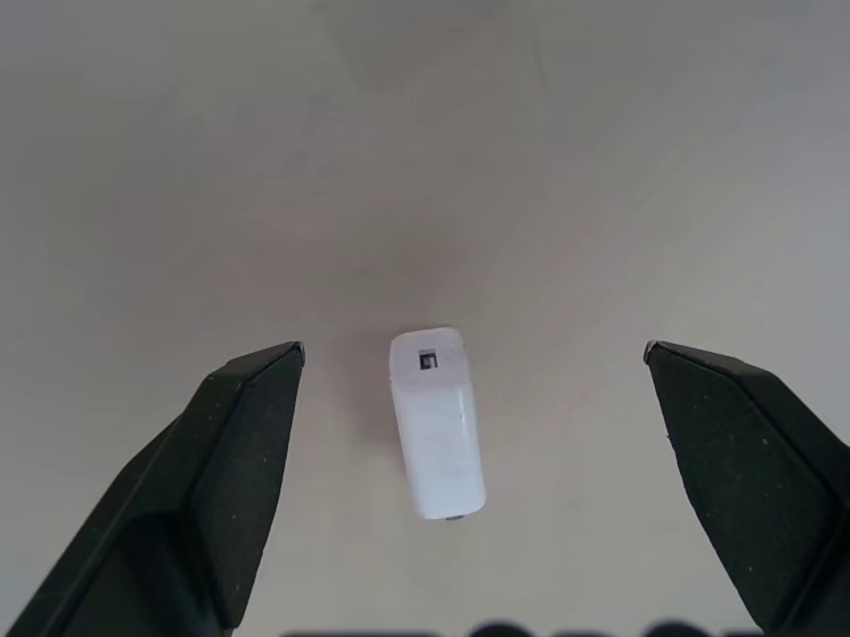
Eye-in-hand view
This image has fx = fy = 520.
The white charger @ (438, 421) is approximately 21 millimeters in width.
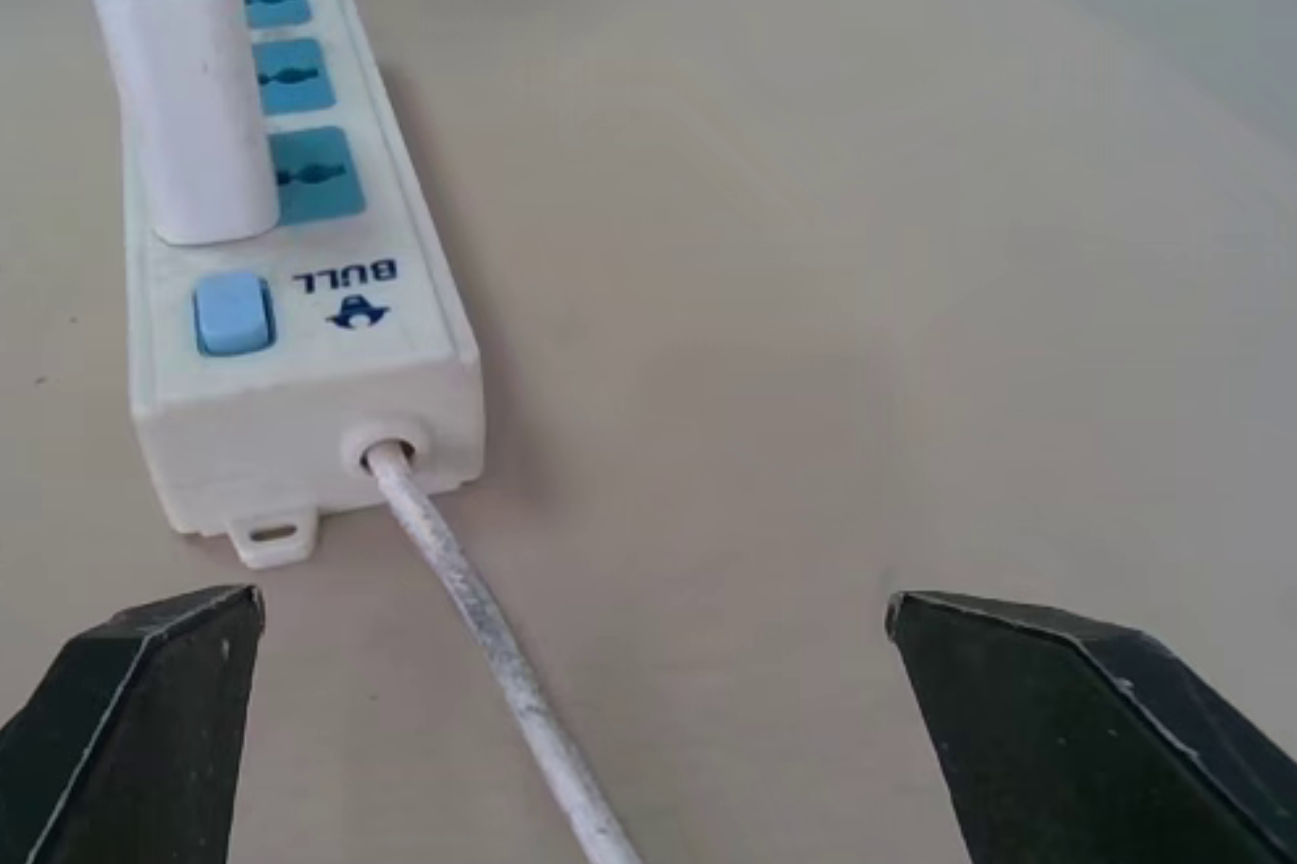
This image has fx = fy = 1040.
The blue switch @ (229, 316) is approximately 13 millimeters in width.
